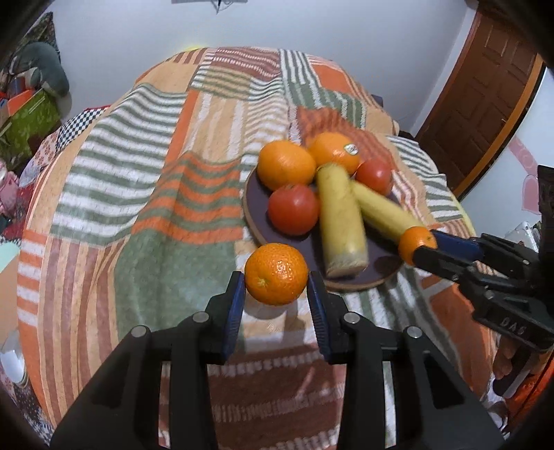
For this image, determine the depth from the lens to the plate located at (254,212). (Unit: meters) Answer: Roughly 0.193 m
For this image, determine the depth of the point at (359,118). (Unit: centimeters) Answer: Roughly 43.2 cm
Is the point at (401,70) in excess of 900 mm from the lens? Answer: Yes
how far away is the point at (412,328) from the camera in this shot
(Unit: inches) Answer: Roughly 2.5 in
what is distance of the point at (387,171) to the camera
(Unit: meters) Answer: Roughly 0.225 m
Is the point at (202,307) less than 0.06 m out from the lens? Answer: No
